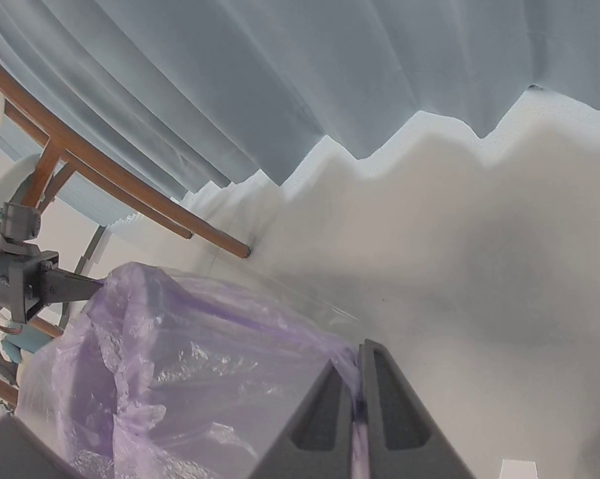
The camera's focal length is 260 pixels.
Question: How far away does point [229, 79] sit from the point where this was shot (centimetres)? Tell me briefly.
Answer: Along the camera's viewing axis, point [229, 79] is 37.9 centimetres out.

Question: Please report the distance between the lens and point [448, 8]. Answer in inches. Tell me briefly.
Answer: From the lens, point [448, 8] is about 6.3 inches away.

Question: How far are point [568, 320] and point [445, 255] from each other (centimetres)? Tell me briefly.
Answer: Point [568, 320] and point [445, 255] are 14.6 centimetres apart.

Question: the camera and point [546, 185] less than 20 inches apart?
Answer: Yes

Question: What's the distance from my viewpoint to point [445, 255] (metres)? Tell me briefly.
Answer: Along the camera's viewing axis, point [445, 255] is 0.254 metres out.

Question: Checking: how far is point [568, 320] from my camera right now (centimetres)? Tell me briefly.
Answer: In this image, the depth of point [568, 320] is roughly 14.0 centimetres.

